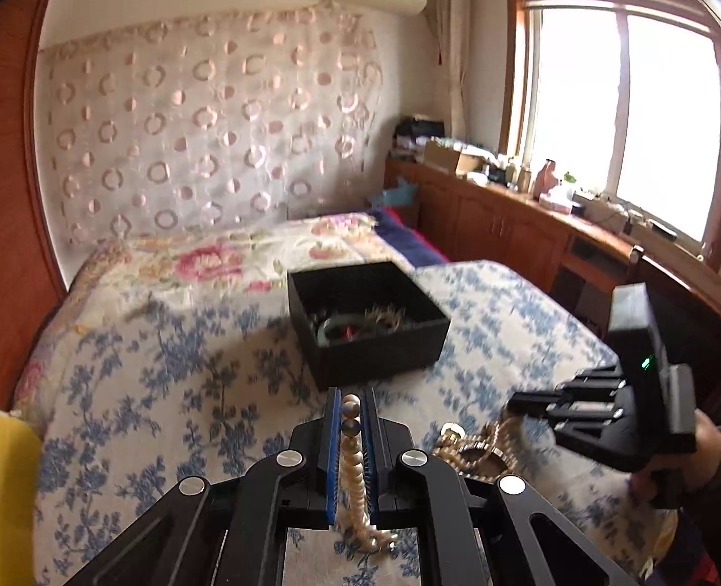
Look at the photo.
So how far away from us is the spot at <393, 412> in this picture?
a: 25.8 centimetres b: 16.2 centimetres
a
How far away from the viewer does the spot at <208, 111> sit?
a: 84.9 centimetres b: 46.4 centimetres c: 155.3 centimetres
c
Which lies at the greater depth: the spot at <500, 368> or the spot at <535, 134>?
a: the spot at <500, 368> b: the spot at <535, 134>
b
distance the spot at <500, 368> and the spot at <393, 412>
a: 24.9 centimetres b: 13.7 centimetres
b
